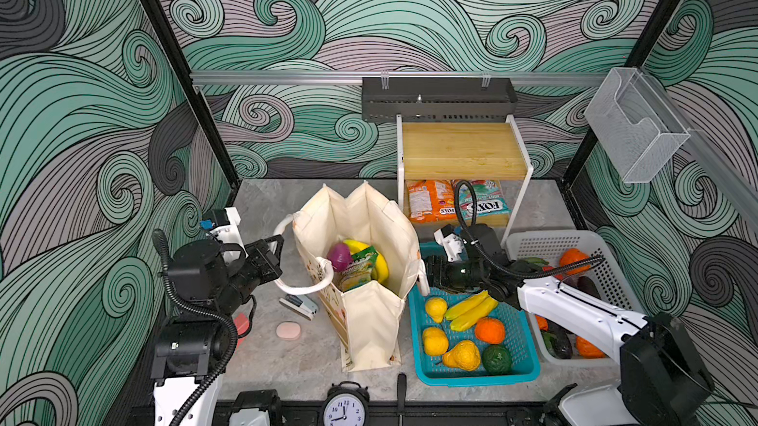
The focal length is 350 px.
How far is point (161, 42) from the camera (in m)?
0.876
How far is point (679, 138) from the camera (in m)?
0.767
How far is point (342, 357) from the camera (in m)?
0.847
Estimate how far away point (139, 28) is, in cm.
80.4
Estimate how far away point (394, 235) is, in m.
0.811
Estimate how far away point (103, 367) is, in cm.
70.5
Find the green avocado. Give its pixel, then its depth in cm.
(496, 357), 79.7 cm
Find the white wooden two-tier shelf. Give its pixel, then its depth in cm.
(428, 151), 82.2 cm
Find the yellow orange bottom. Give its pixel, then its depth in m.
(436, 342), 0.820 m
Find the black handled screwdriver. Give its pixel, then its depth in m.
(401, 380), 0.809 m
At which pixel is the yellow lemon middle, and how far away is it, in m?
(436, 308), 0.884 m
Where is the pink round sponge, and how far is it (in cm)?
(286, 330), 87.8 cm
